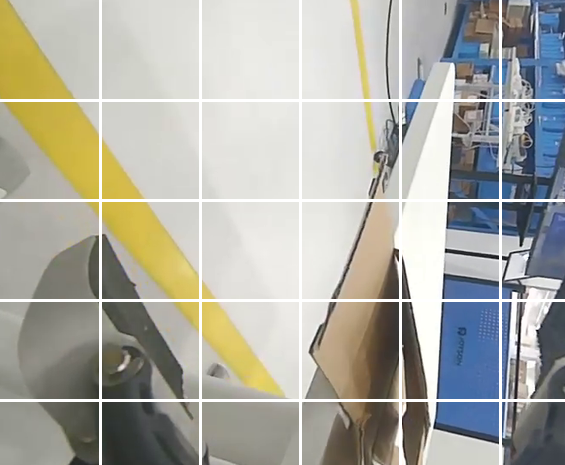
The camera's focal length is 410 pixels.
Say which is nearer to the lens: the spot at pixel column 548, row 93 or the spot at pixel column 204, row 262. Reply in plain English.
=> That would be the spot at pixel column 204, row 262.
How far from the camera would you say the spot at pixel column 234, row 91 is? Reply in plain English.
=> It's 1119 mm away.
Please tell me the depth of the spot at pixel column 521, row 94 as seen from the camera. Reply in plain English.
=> About 2651 mm from the camera.
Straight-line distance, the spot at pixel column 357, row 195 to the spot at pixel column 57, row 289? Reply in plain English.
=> It's about 2125 mm.
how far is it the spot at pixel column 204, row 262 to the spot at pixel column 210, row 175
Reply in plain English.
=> That's roughly 221 mm.
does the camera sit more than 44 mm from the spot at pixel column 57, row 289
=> Yes
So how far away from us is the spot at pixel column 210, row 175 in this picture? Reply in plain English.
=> The spot at pixel column 210, row 175 sits about 1070 mm away.
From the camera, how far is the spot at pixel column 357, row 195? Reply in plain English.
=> 2164 mm from the camera.
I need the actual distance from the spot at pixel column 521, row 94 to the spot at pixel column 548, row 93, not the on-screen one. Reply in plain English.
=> The distance is about 894 mm.
